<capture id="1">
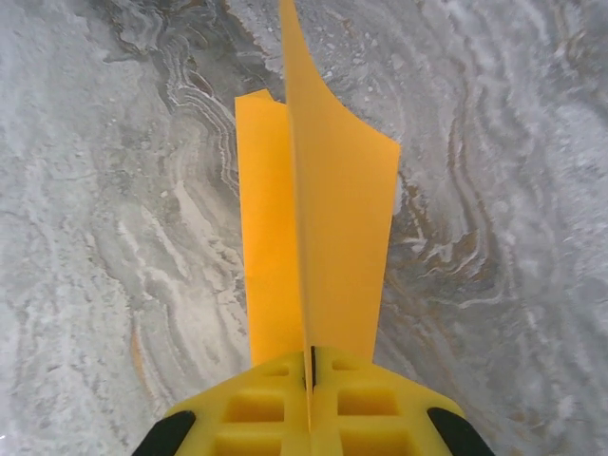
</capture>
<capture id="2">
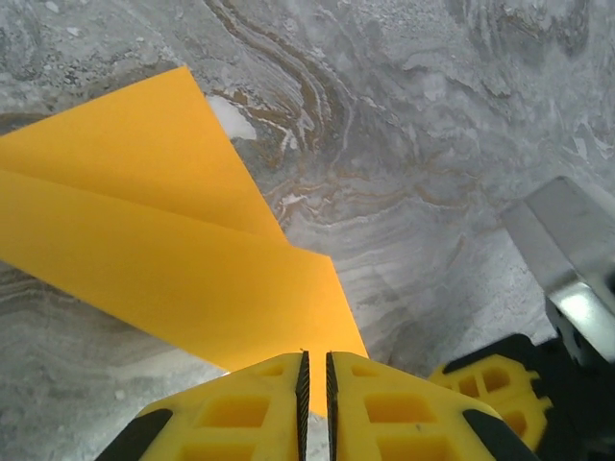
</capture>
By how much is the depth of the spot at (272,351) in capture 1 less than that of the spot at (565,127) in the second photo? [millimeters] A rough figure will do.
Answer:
205 mm
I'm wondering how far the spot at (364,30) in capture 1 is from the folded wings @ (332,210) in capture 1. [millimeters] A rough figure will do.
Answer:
113 mm
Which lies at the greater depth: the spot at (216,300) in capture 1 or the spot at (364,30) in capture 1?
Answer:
the spot at (364,30) in capture 1
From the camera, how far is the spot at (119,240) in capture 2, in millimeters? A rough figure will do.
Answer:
97 mm
